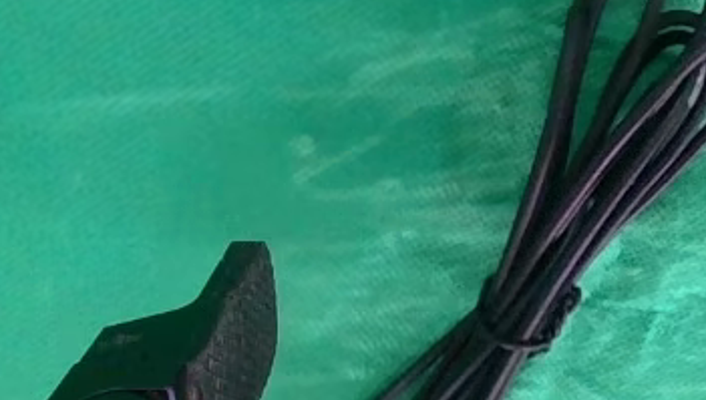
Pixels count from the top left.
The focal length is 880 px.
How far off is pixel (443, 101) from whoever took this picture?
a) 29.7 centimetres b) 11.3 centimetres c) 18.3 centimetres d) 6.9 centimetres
a) 29.7 centimetres

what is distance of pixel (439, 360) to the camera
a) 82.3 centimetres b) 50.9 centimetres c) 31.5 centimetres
c) 31.5 centimetres

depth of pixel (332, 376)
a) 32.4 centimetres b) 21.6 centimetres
a) 32.4 centimetres

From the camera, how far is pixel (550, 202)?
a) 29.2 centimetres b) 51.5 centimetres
a) 29.2 centimetres

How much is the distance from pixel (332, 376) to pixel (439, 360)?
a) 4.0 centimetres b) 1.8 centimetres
a) 4.0 centimetres

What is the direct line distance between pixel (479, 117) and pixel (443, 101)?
1.4 centimetres

